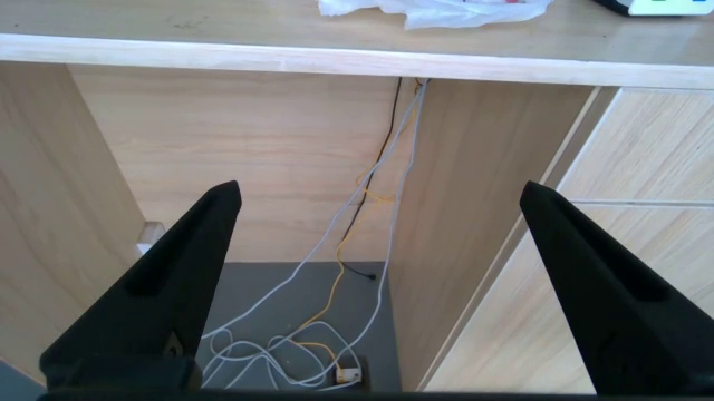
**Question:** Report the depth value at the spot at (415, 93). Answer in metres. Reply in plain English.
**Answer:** The distance between the lens and the spot at (415, 93) is 0.774 metres.

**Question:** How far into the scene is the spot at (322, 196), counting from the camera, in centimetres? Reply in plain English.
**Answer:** The spot at (322, 196) appears at a camera distance of 102.5 centimetres.

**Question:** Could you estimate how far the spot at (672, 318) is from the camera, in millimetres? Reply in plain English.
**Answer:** Measured from the camera, the spot at (672, 318) is 76 millimetres away.

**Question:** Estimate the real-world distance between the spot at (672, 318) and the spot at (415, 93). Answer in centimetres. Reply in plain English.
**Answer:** The actual distance between the spot at (672, 318) and the spot at (415, 93) is close to 75.1 centimetres.

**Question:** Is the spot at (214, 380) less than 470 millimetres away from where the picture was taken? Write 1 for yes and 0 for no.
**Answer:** 0

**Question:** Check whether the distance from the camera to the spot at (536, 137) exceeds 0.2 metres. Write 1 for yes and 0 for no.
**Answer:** 1

